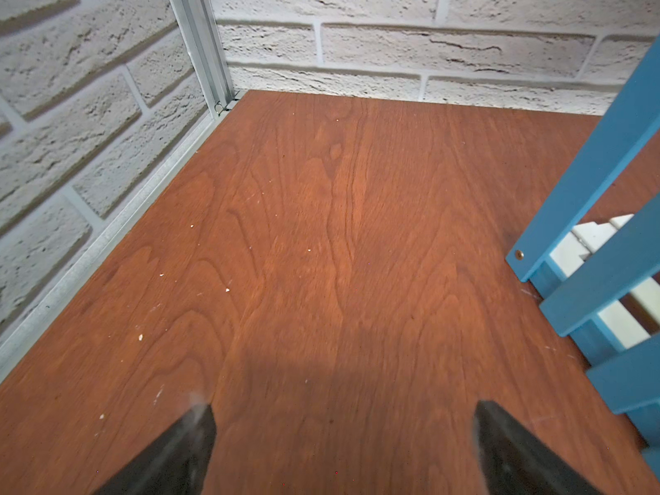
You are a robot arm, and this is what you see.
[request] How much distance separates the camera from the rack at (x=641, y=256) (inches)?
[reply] 4.5 in
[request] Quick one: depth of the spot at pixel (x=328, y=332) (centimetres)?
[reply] 17.9 cm
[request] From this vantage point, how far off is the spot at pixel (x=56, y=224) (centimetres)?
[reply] 25.4 cm
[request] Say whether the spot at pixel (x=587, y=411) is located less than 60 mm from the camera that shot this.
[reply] no
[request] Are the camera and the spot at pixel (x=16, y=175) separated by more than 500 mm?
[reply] no
